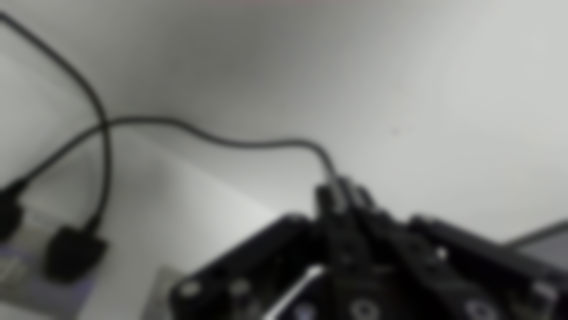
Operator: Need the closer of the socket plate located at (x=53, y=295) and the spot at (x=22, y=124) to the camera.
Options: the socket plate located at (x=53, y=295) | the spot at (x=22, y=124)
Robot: the socket plate located at (x=53, y=295)
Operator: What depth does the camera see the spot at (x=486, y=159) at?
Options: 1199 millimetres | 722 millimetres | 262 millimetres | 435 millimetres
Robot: 435 millimetres
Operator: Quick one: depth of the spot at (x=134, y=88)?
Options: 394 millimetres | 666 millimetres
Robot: 394 millimetres
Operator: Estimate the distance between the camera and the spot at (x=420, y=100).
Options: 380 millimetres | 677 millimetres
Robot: 380 millimetres
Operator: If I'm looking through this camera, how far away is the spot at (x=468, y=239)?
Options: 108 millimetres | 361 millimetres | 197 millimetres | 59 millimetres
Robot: 108 millimetres
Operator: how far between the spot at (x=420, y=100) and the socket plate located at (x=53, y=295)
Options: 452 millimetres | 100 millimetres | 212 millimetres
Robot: 452 millimetres
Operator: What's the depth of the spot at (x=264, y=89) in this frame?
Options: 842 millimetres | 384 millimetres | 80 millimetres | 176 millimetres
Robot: 384 millimetres
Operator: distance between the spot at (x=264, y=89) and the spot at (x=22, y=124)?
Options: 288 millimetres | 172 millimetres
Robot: 288 millimetres
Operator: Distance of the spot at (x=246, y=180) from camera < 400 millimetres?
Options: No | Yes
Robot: No
